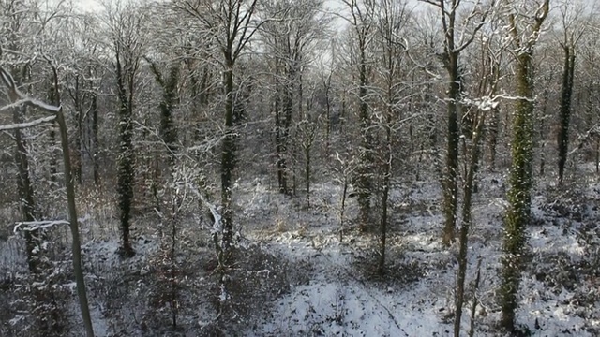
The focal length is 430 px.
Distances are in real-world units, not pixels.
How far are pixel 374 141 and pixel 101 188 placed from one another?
13.7 meters

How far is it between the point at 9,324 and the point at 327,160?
19.6m

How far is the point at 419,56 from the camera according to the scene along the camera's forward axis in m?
27.7

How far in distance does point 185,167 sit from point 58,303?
234 inches

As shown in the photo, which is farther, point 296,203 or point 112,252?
point 296,203

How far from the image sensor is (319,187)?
24.2m

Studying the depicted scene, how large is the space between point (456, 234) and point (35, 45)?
13.9 meters

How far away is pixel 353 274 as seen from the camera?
46.6 ft

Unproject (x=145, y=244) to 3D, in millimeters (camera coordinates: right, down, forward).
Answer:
(-6015, 2980, 16859)

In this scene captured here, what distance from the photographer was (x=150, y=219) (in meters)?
18.8

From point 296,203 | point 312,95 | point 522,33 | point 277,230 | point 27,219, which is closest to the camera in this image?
point 522,33

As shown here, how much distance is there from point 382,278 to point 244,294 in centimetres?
453

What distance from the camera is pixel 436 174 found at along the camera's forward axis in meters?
22.2

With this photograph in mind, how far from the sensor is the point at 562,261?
13484 mm

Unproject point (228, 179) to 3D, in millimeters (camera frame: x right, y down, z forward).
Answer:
(-2141, 322, 12906)

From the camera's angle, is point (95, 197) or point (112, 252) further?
point (95, 197)

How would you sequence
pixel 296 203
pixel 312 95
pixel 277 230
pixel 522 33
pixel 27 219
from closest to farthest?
pixel 522 33 < pixel 27 219 < pixel 277 230 < pixel 296 203 < pixel 312 95

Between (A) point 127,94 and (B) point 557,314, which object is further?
(A) point 127,94

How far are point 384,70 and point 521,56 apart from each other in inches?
153

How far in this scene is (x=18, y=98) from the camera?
741 cm

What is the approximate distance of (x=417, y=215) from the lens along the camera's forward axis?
1880 centimetres

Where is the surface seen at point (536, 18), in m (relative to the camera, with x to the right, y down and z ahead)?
(6.49, -4.13, 11.86)

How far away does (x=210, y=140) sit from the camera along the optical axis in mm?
12266
